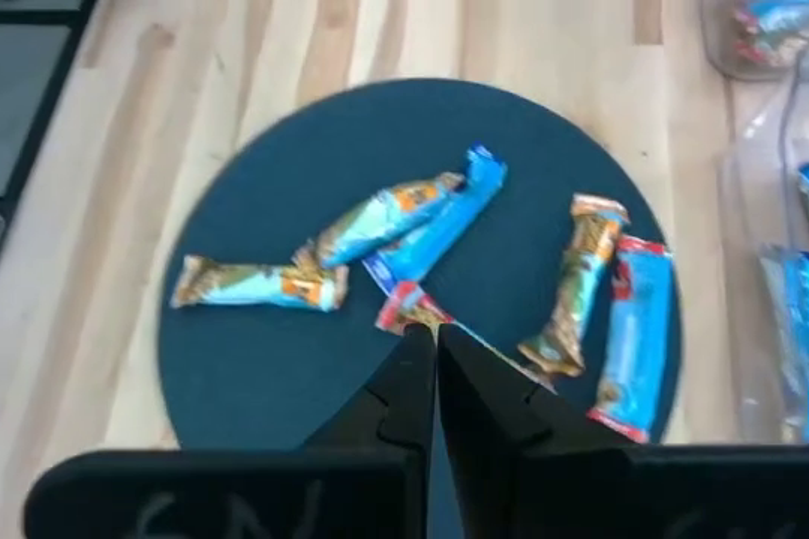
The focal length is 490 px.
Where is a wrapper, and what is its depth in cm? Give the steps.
Location: (214, 283)
Endpoints: (179, 281), (347, 284)
Size in the image = √((347 − 179)² + (284 − 281)²) = 168 px
Real size ≈ 12.9 cm
Distance = focal length × real size ÷ size in the image = 490 × 12.9 ÷ 168 = 37.6 cm
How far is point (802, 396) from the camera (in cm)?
28.7
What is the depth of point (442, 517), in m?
0.30
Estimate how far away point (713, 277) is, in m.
0.34
